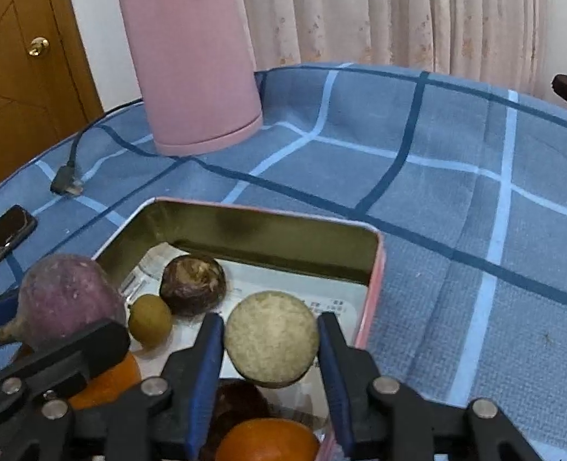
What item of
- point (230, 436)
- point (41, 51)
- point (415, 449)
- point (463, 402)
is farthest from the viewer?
point (41, 51)

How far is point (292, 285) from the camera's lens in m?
0.195

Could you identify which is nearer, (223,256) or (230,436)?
(230,436)

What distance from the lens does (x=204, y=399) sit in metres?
0.079

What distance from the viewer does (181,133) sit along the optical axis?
0.340 metres

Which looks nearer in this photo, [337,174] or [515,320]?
[515,320]

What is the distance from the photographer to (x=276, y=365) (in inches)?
4.04

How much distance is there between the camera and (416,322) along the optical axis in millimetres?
168

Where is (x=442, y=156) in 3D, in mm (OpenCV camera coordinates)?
(149, -69, 282)

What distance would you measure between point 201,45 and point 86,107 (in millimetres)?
808

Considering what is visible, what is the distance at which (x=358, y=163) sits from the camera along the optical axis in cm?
30.0

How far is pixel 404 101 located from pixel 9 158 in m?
1.077

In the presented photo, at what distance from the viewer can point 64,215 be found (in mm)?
288

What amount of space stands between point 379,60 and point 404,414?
4.370ft

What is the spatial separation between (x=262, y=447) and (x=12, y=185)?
16.94 inches

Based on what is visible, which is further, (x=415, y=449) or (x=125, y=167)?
(x=125, y=167)

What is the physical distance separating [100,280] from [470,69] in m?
1.772

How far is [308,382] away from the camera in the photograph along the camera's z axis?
0.147 metres

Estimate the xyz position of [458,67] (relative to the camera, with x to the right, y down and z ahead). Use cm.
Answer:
(83.6, -77.2, 129.4)

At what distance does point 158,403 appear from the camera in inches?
2.71

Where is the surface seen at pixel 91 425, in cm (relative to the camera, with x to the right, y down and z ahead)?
(-4.7, 4.8, 6.2)

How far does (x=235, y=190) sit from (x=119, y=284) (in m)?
0.128

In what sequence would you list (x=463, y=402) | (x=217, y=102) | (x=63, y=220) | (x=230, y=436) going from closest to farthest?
(x=230, y=436) → (x=463, y=402) → (x=63, y=220) → (x=217, y=102)
